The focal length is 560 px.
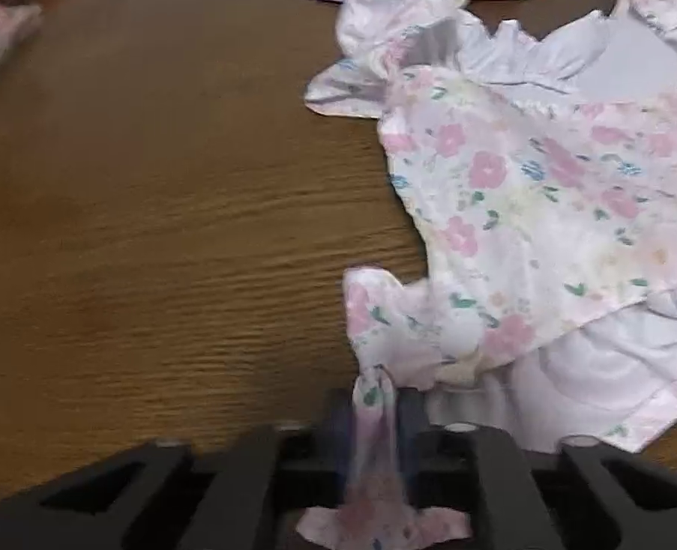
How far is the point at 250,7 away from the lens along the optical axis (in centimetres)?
36.8

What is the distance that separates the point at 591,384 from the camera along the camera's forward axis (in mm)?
157

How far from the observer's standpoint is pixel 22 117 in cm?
32.9

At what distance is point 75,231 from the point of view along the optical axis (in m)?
0.25

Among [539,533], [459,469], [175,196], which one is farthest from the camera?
[175,196]

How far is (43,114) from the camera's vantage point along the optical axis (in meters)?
0.33

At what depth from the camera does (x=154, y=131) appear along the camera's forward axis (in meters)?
0.29

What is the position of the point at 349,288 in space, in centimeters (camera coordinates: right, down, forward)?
(0.3, 0.4, 17.4)

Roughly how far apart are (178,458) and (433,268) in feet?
0.36

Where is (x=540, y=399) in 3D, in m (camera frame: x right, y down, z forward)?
(0.059, 0.037, 0.154)

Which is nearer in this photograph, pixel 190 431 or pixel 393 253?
pixel 190 431

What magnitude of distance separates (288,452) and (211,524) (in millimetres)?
30

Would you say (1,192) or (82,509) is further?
(1,192)

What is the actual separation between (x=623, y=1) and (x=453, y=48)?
0.472 feet

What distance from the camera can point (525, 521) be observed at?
0.07m

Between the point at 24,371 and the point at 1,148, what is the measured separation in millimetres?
186

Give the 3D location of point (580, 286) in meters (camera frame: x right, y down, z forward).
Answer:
(0.079, 0.004, 0.170)

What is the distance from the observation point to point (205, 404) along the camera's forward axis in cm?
18.4

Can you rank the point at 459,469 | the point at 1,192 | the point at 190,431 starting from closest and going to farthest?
1. the point at 459,469
2. the point at 190,431
3. the point at 1,192

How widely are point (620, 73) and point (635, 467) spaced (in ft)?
0.82

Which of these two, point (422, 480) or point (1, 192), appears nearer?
point (422, 480)

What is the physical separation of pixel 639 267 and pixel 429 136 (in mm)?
94

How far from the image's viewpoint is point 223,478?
81 millimetres
